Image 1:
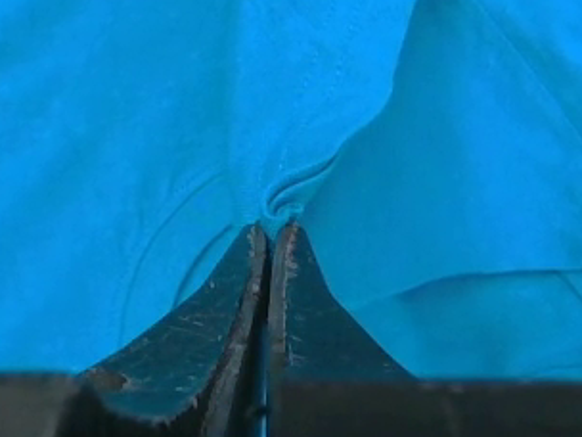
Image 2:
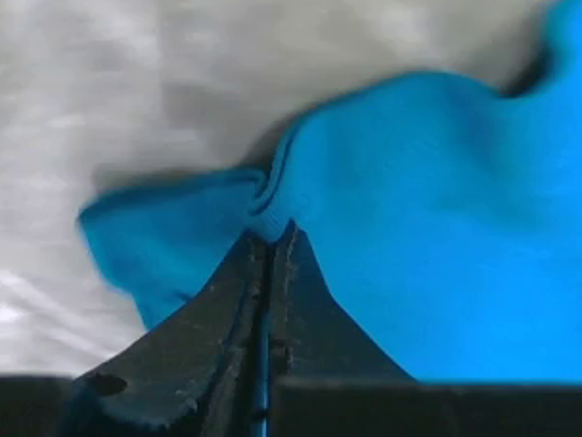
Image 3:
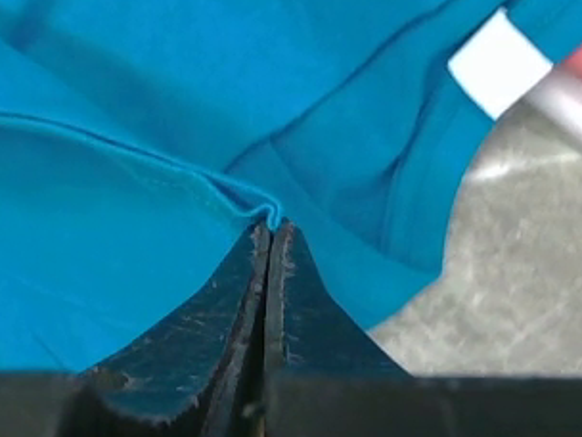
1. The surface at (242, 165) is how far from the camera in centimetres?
26.0
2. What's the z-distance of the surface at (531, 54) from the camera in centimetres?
21.9
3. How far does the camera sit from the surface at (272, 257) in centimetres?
12.6
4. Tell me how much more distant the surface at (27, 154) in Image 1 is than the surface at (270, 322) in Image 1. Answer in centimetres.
15.3
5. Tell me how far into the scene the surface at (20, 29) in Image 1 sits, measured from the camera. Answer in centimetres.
24.6
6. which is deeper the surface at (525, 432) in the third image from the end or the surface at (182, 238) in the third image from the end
surface at (182, 238) in the third image from the end
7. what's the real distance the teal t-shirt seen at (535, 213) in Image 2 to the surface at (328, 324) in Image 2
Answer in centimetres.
6.9
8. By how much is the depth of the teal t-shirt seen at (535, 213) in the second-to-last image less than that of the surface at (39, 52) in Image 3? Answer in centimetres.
10.4
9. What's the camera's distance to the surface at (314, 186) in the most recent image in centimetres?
26.1
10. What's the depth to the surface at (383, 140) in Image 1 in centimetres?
23.8
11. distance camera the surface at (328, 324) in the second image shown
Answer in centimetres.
9.6
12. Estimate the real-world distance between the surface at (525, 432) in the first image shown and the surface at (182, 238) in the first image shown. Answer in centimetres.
22.6
